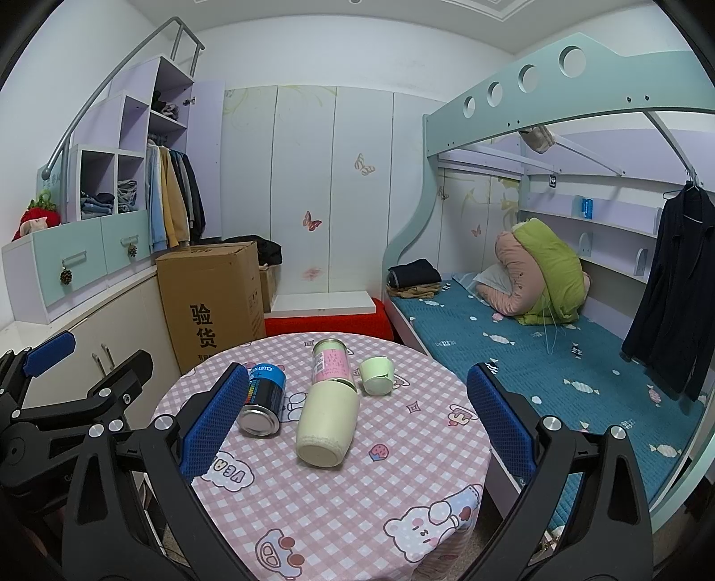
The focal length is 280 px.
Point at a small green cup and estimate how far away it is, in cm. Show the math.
Position in the image: (376, 376)
Edges: (361, 379), (393, 373)
Size in the image = √((393 − 361)² + (379 − 373)²) = 33 px
Physical size ≈ 5.6 cm
Distance = focal length × physical size / size in the image = 280 × 5.6 / 33 = 47.5 cm
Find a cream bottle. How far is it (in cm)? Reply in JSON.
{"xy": [329, 416], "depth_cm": 32.1}
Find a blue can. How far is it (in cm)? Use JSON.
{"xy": [264, 398], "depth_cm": 35.3}
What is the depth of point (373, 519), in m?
0.228
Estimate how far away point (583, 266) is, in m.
1.338
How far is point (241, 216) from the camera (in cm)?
169.1
